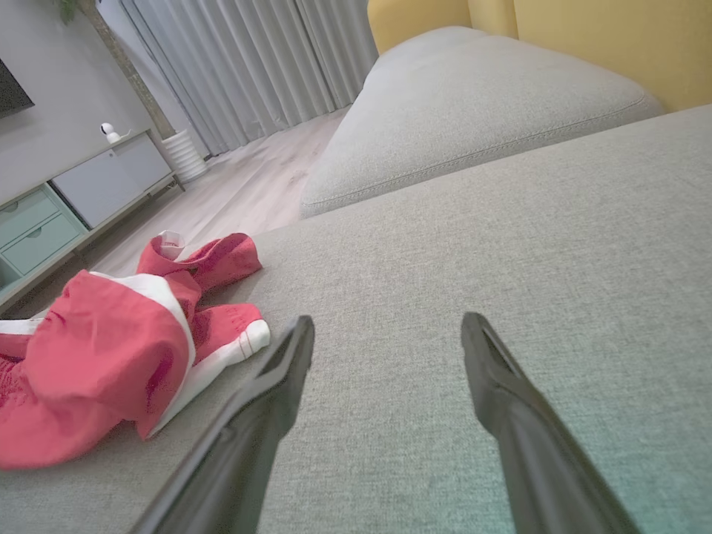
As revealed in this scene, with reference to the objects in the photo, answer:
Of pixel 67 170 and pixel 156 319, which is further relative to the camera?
pixel 67 170

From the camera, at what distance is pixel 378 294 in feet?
0.730

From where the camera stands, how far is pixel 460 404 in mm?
145

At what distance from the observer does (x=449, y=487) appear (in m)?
0.123

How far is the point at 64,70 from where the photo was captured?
2.651 metres

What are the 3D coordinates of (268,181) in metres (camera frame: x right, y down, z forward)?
(-0.515, -0.507, 2.273)

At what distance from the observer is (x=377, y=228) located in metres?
0.304

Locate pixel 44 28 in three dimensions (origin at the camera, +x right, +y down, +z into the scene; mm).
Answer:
(-2075, -1589, 2580)

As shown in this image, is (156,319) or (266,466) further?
(156,319)

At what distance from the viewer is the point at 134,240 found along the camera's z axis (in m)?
2.315

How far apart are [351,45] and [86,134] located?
2181 mm

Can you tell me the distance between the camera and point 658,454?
4.14 inches

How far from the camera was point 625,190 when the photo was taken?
22.0 centimetres

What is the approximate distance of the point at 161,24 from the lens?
340.9 centimetres

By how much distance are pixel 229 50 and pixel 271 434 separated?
406.8cm

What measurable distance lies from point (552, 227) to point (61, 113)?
3.251 metres

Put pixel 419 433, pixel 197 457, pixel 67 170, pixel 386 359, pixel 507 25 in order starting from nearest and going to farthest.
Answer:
1. pixel 197 457
2. pixel 419 433
3. pixel 386 359
4. pixel 507 25
5. pixel 67 170

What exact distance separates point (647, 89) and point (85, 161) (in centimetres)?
270.2

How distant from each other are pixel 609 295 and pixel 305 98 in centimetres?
384.2

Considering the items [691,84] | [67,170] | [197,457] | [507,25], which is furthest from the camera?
[67,170]

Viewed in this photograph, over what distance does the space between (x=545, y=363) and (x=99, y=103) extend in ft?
11.642

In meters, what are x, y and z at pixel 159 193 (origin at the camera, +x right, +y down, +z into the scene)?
(-1.621, -0.603, 3.181)
